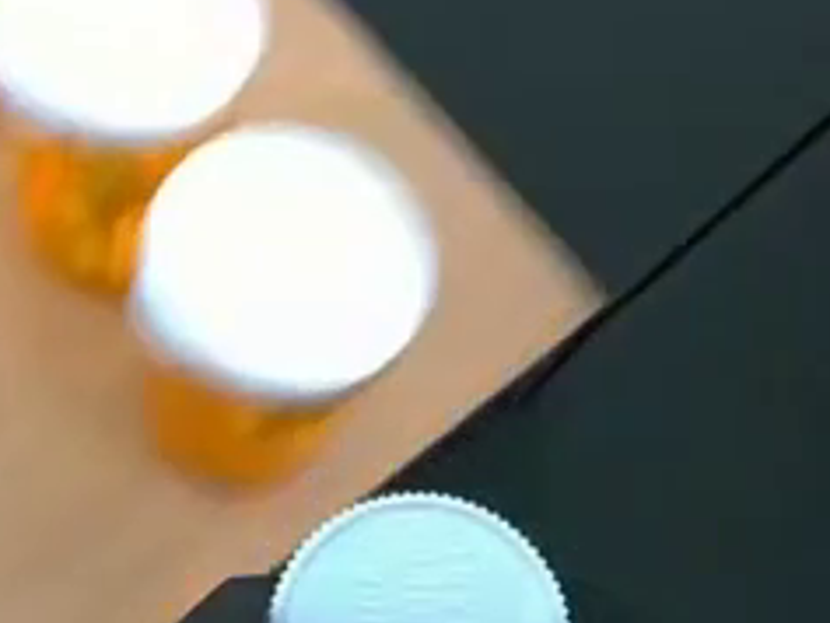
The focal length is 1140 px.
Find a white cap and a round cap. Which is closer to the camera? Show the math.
White cap: pixel (418, 617), depth: about 9.3 cm
Round cap: pixel (285, 274), depth: about 16.7 cm
Comparison: 9.3 < 16.7
Closer to the camera: white cap
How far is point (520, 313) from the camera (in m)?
0.250
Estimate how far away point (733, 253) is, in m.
0.322
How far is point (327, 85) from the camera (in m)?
0.260
